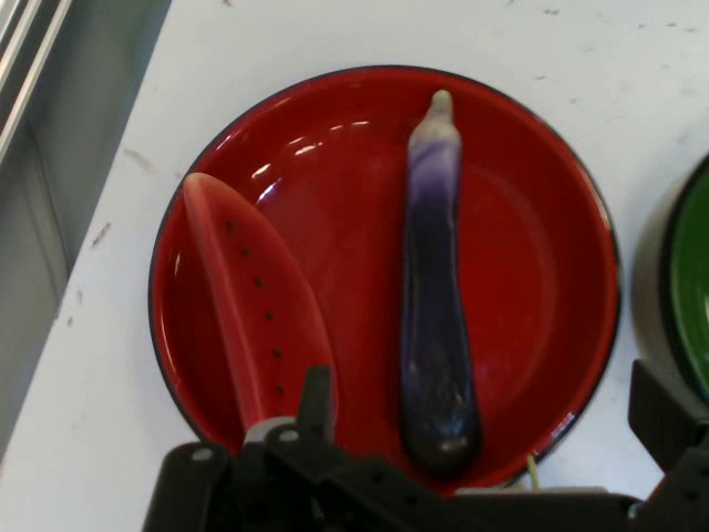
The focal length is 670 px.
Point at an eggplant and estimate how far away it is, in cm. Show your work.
Location: (435, 321)
Opposite edges: (419, 124), (444, 475)
Span in the image = sqrt((444 - 419)^2 + (475 - 124)^2) = 352 px
True span: about 18.4 cm
Distance from the camera = focal length * true span / span in the image = 670 * 18.4 / 352 = 35.0 cm
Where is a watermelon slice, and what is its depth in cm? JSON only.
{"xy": [252, 321], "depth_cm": 30.6}
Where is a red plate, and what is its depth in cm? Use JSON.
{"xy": [531, 254], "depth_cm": 36.7}
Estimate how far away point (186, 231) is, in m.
0.370
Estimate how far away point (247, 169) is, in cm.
39.3
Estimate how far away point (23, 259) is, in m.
0.677
